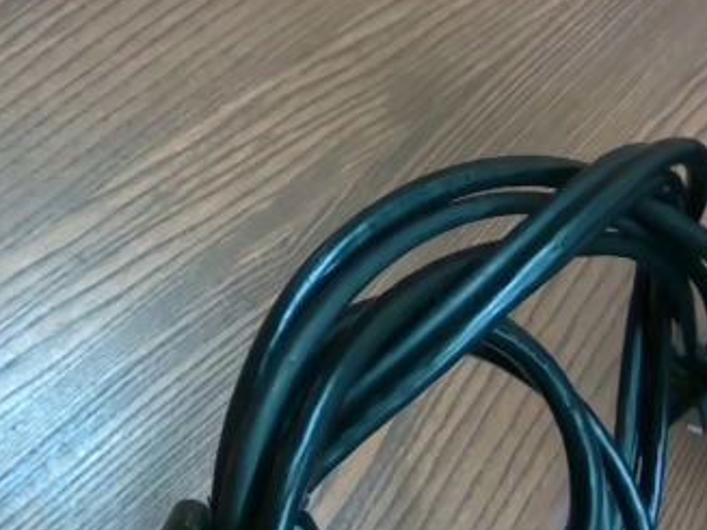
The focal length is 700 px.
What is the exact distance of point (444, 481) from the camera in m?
0.325

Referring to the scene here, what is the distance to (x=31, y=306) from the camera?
0.924 feet

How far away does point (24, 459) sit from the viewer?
0.258 metres

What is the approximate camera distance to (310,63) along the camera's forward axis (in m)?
0.392

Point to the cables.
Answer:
(494,273)

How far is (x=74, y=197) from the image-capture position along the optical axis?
0.308m

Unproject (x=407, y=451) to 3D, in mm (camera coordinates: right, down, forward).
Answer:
(24, 85, 324)

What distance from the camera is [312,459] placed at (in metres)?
0.084

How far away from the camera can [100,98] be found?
33.3cm

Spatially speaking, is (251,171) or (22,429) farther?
(251,171)

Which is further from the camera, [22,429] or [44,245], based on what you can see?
[44,245]

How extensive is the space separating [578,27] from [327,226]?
250 millimetres

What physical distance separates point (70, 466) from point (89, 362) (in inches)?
1.71

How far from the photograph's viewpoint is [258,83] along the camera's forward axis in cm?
37.3

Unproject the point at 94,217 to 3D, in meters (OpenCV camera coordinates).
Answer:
(-0.118, -0.022, 0.308)

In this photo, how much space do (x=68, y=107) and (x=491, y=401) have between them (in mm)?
249

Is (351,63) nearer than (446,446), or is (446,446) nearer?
(446,446)
